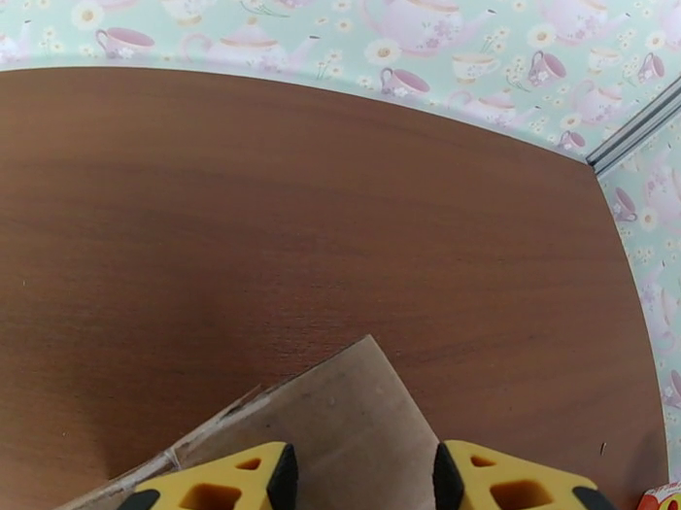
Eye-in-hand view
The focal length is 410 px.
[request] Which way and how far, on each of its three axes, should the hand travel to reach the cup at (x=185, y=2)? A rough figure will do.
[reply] 17 centimeters left, 15 centimeters up and 32 centimeters forward
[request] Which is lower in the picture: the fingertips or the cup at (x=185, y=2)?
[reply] the fingertips
